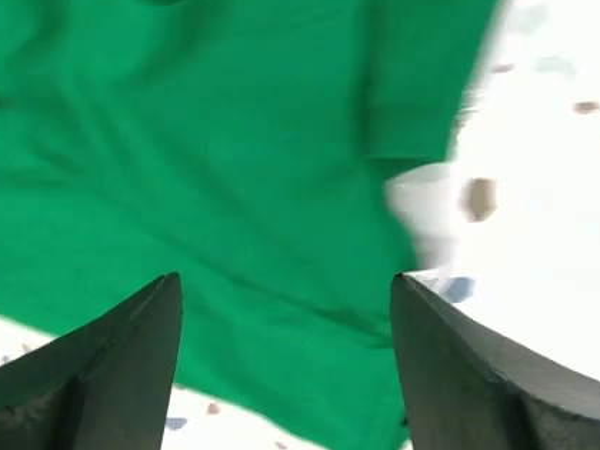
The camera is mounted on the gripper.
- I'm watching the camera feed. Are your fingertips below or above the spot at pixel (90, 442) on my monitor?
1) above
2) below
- 1)
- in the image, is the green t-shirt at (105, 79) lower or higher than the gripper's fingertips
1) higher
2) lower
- 1)
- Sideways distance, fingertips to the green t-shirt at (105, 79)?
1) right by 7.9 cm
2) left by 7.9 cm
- 2)
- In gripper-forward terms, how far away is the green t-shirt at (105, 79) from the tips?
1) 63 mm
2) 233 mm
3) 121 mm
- 3)
